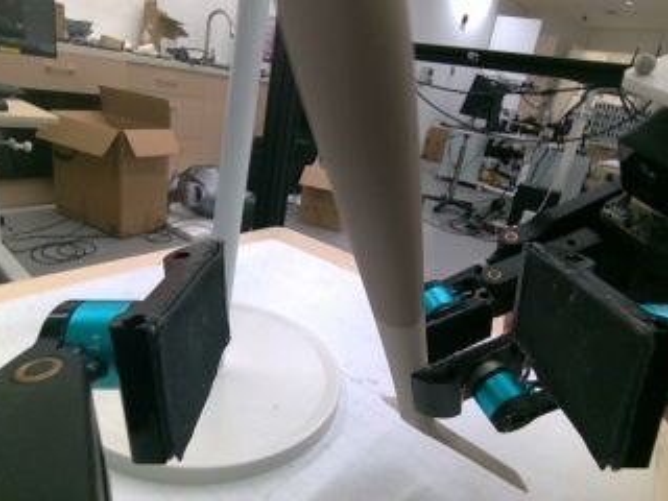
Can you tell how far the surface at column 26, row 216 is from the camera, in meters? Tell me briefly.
Its depth is about 2.21 m.
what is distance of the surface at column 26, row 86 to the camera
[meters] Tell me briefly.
The surface at column 26, row 86 sits about 2.10 m away.
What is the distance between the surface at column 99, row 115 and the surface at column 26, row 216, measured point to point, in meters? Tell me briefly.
They're about 0.62 m apart.
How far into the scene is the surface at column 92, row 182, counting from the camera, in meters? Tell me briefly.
I'd estimate 2.14 m.
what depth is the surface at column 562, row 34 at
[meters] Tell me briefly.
Somewhere near 4.18 m.
